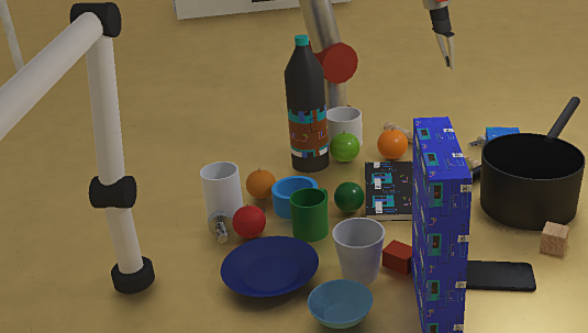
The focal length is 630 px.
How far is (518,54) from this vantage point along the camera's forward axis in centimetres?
206.3

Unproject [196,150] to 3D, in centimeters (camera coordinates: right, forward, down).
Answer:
(-24.3, 160.9, -4.2)

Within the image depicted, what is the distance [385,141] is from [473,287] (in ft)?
1.593

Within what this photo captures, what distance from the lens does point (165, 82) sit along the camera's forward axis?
2046 mm

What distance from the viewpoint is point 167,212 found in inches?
53.57

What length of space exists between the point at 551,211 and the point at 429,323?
1.333 ft

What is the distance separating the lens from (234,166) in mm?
1293

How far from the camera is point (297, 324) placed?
3.375 feet

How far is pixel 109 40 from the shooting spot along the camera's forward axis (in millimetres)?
1010

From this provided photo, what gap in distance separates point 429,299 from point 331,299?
0.686 ft

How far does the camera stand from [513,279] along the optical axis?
1.059m

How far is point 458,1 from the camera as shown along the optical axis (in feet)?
8.871

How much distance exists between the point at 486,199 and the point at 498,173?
0.084 m

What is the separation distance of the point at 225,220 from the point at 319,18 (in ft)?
1.803

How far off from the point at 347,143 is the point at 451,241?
0.631 metres

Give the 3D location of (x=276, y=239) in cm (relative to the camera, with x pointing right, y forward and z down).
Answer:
(-3.2, 120.6, 13.6)

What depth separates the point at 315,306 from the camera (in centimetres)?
103.8

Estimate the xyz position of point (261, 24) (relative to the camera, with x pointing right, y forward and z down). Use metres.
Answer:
(-0.133, 2.567, -0.575)
